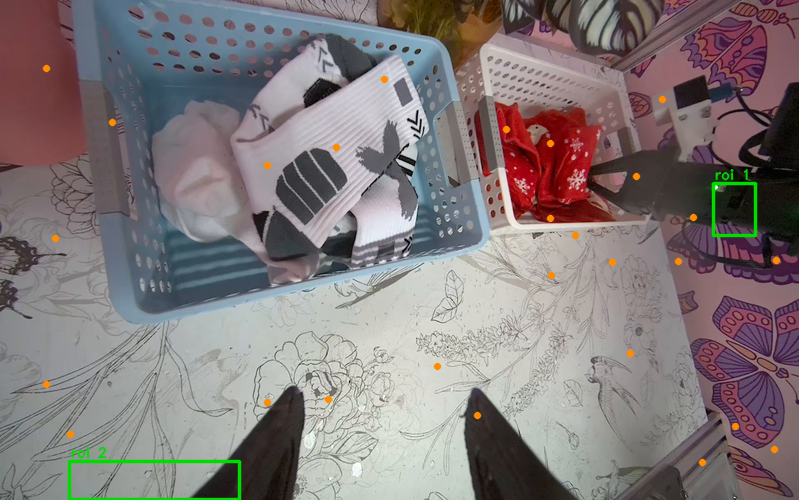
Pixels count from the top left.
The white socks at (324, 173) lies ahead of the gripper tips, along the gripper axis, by 0.165 meters.
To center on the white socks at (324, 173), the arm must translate left.
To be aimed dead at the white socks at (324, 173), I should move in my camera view up.
